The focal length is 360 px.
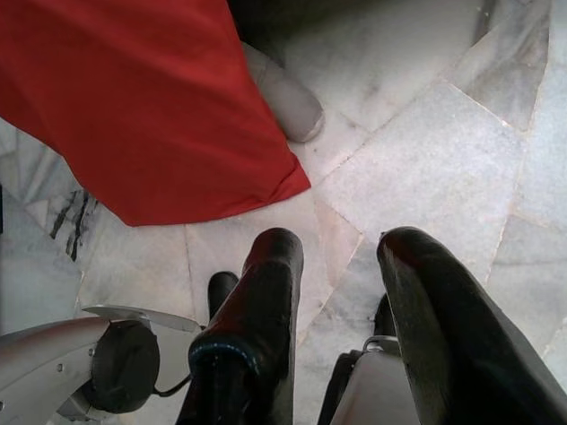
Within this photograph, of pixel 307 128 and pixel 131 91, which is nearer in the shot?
pixel 131 91

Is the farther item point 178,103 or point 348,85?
point 348,85

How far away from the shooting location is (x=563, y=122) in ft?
1.880

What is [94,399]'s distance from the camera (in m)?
0.303

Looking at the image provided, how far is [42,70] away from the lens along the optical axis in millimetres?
334

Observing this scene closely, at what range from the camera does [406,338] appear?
3.23 inches

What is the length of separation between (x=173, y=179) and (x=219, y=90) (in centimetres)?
19.3

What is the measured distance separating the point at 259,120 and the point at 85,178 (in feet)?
0.890

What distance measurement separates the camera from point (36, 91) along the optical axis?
1.171 feet

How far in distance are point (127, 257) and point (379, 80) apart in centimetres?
60.5

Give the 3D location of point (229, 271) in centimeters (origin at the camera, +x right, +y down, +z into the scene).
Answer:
(-10.3, 11.2, 68.9)

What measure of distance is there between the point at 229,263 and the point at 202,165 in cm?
23.2

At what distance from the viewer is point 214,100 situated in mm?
418

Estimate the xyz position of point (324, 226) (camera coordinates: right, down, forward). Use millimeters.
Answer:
(73, 25, 651)

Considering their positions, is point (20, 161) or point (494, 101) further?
point (20, 161)

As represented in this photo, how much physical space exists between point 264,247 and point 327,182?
577mm

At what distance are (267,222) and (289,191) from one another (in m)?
0.073

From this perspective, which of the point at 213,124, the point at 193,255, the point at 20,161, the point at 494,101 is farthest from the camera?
the point at 20,161

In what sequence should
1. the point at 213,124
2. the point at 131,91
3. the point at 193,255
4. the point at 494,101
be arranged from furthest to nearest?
the point at 193,255
the point at 494,101
the point at 213,124
the point at 131,91

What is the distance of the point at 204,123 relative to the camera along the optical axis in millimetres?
446

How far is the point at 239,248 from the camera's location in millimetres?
687

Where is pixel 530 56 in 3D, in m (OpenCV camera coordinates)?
(0.407, -0.256, 0.593)

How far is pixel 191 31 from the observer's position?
0.356m
